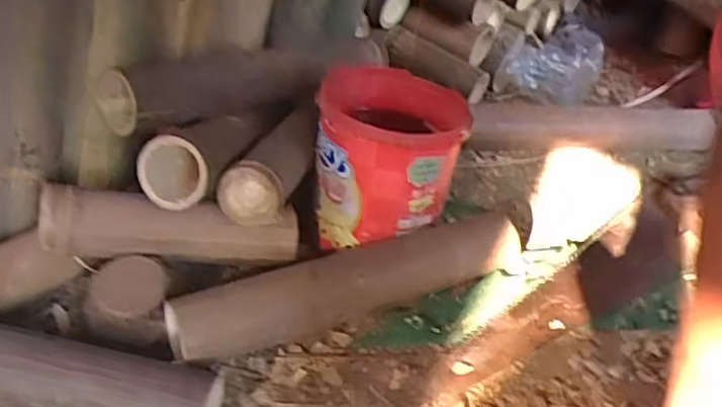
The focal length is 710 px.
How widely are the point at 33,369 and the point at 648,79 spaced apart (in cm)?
98.4

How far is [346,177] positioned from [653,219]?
0.369 metres

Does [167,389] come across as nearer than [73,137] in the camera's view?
Yes

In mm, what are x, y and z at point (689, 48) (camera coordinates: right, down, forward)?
(562, -266, 1214)

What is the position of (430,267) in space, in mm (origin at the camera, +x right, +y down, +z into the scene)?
(63, 59, 646)

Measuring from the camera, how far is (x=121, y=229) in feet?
1.907

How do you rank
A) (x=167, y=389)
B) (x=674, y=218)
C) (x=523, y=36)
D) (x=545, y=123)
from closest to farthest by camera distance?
(x=167, y=389) → (x=674, y=218) → (x=545, y=123) → (x=523, y=36)

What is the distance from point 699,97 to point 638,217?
13.09 inches

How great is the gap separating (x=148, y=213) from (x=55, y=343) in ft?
0.427

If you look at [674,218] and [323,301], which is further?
[674,218]

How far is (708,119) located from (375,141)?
0.572 m

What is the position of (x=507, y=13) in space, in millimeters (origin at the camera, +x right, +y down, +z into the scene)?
(212, -275, 1027)

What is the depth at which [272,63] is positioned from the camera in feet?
2.439

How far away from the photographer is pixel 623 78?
3.718 ft

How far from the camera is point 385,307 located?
0.632 metres

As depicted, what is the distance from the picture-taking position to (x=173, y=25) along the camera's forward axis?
66.5 cm

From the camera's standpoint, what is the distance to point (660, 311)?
674 millimetres

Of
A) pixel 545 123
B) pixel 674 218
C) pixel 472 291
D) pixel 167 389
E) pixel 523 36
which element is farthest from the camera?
pixel 523 36

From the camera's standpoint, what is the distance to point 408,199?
644mm

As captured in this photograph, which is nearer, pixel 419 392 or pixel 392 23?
pixel 419 392

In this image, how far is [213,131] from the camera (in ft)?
2.187

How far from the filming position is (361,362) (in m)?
0.600

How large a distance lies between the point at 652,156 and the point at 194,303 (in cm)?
65.1
